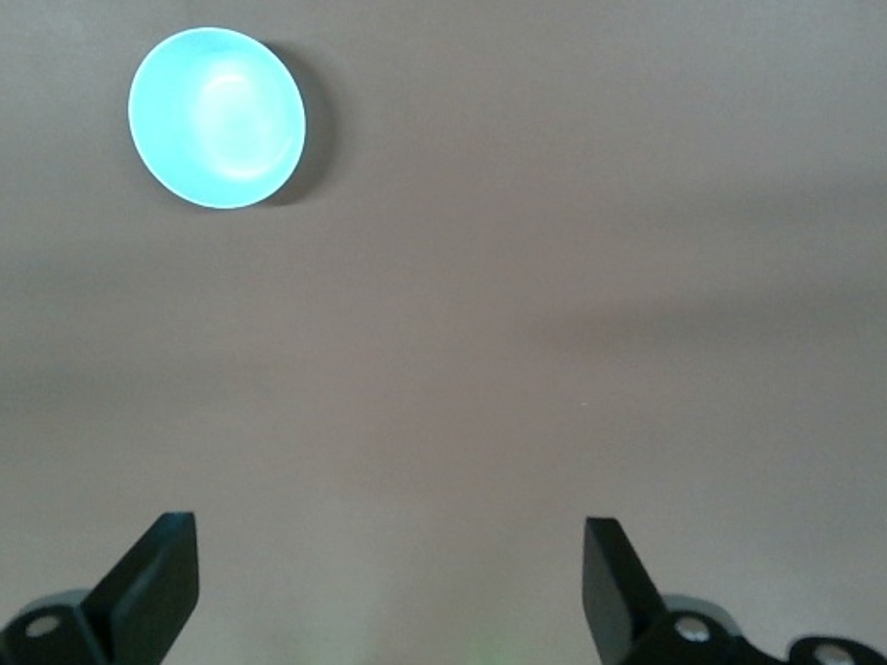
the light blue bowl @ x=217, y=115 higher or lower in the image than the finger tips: higher
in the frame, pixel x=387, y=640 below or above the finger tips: below
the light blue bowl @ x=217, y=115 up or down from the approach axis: up
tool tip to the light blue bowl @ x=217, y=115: 40.2 centimetres
